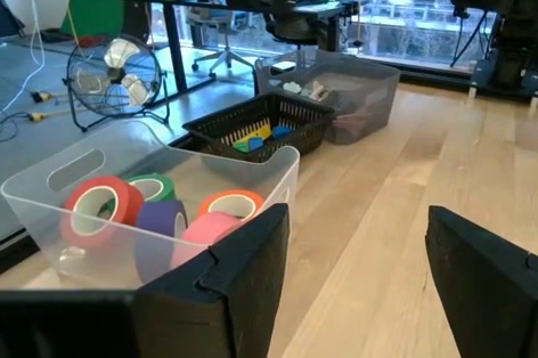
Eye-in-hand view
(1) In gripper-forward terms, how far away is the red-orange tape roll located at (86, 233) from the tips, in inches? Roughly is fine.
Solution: 5 in
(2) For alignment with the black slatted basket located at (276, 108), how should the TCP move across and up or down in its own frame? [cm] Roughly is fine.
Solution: 8 cm left and 6 cm down
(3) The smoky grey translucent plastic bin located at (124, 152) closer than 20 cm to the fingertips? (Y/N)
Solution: N
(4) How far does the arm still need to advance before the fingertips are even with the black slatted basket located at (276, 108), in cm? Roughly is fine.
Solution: 42 cm
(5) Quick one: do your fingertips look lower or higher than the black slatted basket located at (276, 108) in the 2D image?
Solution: lower
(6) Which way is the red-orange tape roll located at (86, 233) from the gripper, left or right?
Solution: left
